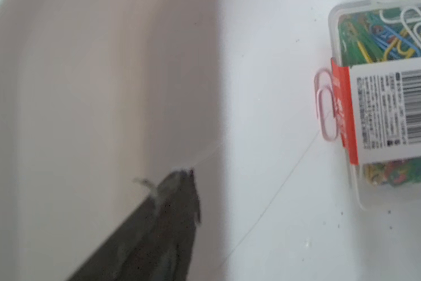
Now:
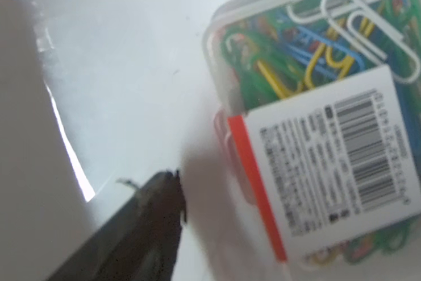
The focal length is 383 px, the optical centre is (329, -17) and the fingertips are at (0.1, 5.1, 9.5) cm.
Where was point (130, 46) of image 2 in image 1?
[274, 15]
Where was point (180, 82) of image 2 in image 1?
[302, 44]
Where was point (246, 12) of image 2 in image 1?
[354, 10]
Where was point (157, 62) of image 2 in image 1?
[289, 30]
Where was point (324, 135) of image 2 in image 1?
[392, 90]
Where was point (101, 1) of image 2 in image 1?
out of view
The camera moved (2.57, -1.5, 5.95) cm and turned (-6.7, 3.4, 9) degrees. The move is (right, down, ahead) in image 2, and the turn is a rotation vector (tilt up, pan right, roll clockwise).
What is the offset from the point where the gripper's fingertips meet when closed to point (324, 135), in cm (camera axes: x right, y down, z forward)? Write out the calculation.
Same point in image 1: (392, 90)
Lens distortion: small
With the camera's turn undone = (392, 90) rotated by (6.7, -3.4, -9) degrees = (380, 34)
Parallax in y = 34 - 135 = -101 px
Pixels from centre = 34 - (-17) = 51 px
Depth = (focal length × move down - pixels from centre × move ahead) / parallax = (383 × (-1.5) - 51 × 5.95) / (-101) = (-574.5 - 303.45) / (-101) = -877.95 / (-101) = 8.7 cm
Right of the camera ≈ -0.1 cm
Down from the camera ≈ 3.2 cm
From the fingertips = (right, down, depth) - fingertips = (-0.1, 3.2, 8.7) - (0.1, 5.1, 9.5) = (-0.2, -1.9, -0.8) cm
Between the fingers? no
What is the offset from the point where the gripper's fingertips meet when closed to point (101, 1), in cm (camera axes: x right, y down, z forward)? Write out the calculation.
Same point in image 1: out of view, so can't triangulate
Depth ≈ 9.9 cm
Right of the camera = (x - centre x) × depth / focal length = (101 - 329) × 9.9 / 383 = -5.9 cm
Down from the camera = (y - centre y) × depth / focal length = (1 - (-17)) × 9.9 / 383 = 0.5 cm
From the fingertips = (right, down, depth) - fingertips = (-5.9, 0.5, 9.9) - (0.1, 5.1, 9.5) = (-6.0, -4.6, 0.4) cm
Between the fingers? no
